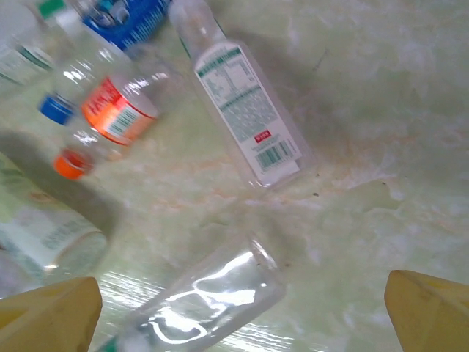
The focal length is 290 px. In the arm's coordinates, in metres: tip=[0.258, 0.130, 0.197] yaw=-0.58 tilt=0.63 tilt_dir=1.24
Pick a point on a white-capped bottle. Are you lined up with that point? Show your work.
White-capped bottle: at (269, 150)
Spot straight below the gripper: (275, 247)
Error right in the image ~ 0.003 m
Error up in the image ~ 0.076 m
Image right, in the arm's axes = (cos(yaw), sin(yaw)) = (cos(-0.58), sin(-0.58)) = (0.836, -0.548)
Image up, in the arm's axes = (-sin(yaw), cos(yaw)) = (0.548, 0.836)
Move = error right * image right + error up * image up = 0.003 * (0.836, -0.548) + 0.076 * (0.548, 0.836) = (0.044, 0.062) m
New position = tip + move = (0.258, 0.130) + (0.044, 0.062) = (0.302, 0.192) m
Length of the move = sqrt(0.044**2 + 0.062**2) = 0.076 m
Lined up (within 0.02 m)? 0.076 >= 0.02, so no
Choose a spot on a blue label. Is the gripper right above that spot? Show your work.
Blue label: at (126, 22)
Spot straight below the gripper: (275, 247)
Error right in the image ~ -0.128 m
Error up in the image ~ 0.214 m
Image right, in the arm's axes = (cos(yaw), sin(yaw)) = (cos(-0.58), sin(-0.58)) = (0.836, -0.548)
Image up, in the arm's axes = (-sin(yaw), cos(yaw)) = (0.548, 0.836)
Move = error right * image right + error up * image up = -0.128 * (0.836, -0.548) + 0.214 * (0.548, 0.836) = (0.010, 0.249) m
New position = tip + move = (0.258, 0.130) + (0.010, 0.249) = (0.268, 0.379) m
Length of the move = sqrt(0.010**2 + 0.249**2) = 0.249 m
Lined up (within 0.02 m)? 0.249 >= 0.02, so no
